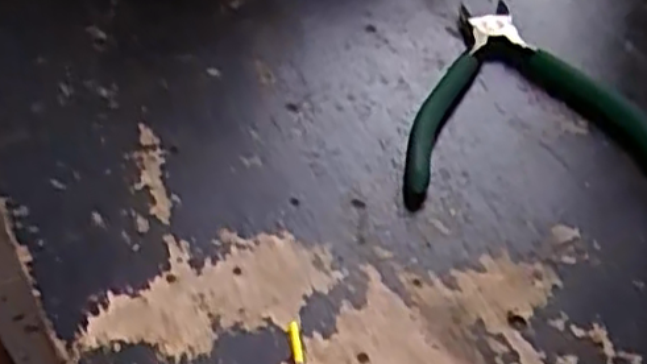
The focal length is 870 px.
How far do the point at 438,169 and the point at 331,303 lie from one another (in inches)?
3.63

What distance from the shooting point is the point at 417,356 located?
1.127 ft

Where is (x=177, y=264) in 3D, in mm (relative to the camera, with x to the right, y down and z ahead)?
(-62, 35, 372)

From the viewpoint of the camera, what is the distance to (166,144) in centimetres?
42.0

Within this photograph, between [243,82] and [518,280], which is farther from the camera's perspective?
[243,82]

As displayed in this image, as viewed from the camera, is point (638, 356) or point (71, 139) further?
point (71, 139)

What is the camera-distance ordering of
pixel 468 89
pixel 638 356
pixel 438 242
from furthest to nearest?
pixel 468 89, pixel 438 242, pixel 638 356

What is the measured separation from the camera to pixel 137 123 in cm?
42.8

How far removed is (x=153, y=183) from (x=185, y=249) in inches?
1.63

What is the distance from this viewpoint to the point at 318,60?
0.466 metres

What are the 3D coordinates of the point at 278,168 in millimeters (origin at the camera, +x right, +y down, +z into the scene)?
(-21, -7, 410)

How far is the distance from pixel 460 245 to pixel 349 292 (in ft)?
0.185

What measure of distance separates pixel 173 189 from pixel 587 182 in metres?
0.194

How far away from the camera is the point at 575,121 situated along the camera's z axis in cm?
44.1

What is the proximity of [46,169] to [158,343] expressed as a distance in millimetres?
113

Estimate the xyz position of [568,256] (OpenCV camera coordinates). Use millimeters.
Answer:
(106, 32, 377)

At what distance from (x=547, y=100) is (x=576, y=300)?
12.7cm

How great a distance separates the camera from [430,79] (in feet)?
1.487

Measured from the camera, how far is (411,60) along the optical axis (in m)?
0.468

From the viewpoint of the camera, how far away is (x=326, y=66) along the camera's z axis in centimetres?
46.1

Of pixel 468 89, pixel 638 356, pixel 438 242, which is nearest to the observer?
pixel 638 356

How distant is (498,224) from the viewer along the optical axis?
1.284 ft

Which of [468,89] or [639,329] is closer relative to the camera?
[639,329]
